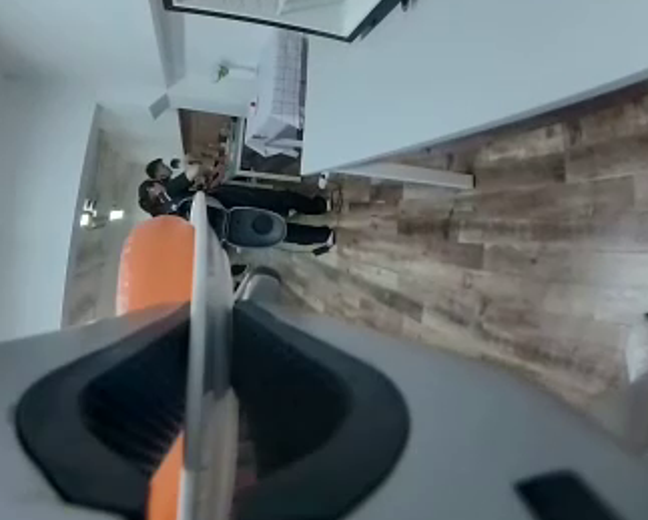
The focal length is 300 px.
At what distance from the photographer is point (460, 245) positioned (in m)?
1.356

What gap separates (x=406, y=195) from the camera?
1661mm

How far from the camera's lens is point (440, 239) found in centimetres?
146.3

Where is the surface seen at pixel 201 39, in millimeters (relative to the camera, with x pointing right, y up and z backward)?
(-679, 1335, -1399)

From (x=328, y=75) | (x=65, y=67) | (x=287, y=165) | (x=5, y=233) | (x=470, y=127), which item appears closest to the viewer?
(x=470, y=127)

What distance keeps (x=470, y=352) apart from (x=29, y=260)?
9.732ft

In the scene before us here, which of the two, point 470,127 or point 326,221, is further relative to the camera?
point 326,221

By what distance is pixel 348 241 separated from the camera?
88.17 inches

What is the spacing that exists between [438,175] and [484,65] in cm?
88.2

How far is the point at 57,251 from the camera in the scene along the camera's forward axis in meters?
1.844

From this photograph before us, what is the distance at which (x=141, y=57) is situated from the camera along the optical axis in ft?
4.567

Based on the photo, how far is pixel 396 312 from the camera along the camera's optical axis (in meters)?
1.744

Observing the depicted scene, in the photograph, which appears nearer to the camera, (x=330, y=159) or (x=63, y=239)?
(x=330, y=159)

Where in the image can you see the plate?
(205, 424)

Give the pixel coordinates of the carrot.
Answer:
[157,264]

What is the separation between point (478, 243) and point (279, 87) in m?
1.182

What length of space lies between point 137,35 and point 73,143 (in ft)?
4.098

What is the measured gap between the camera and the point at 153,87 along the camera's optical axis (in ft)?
6.234

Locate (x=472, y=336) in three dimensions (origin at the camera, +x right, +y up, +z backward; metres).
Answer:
(0.596, -0.319, -1.290)
